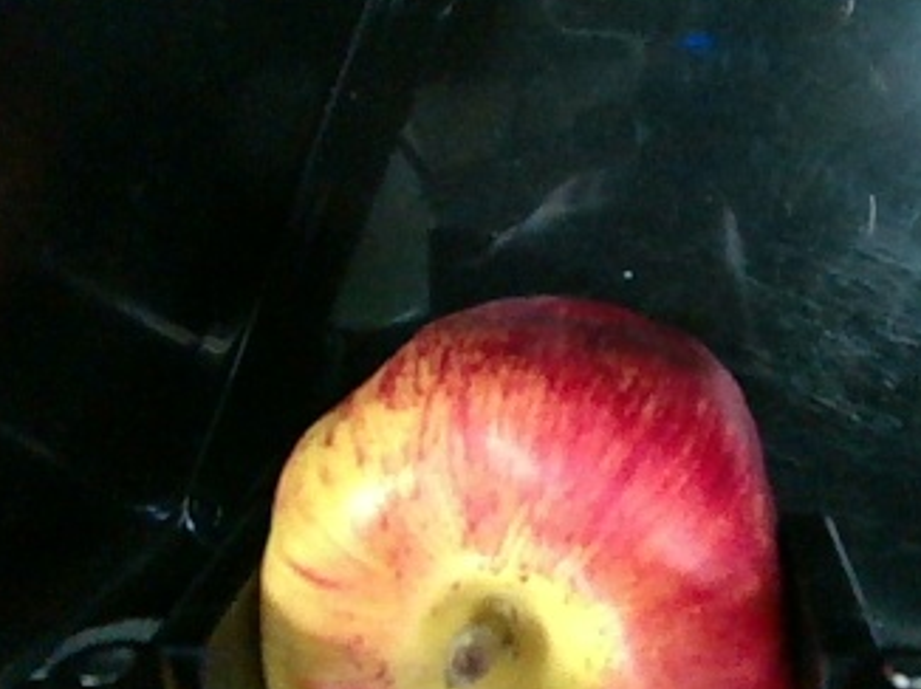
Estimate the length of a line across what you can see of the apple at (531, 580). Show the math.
Actual size ≈ 6.1 cm
Opposite edges: (261, 580), (781, 580)
Size in the image = 781 − 261 = 520 px
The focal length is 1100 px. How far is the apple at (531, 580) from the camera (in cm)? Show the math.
Depth = focal length × actual size / size in the image = 1100 × 6.1 / 520 = 12.9 cm
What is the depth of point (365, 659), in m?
0.123
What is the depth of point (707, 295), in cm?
20.1
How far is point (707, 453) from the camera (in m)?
0.131
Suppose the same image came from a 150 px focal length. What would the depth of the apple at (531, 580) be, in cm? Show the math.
Depth = focal length × actual size / size in the image = 150 × 6.1 / 520 = 1.8 cm
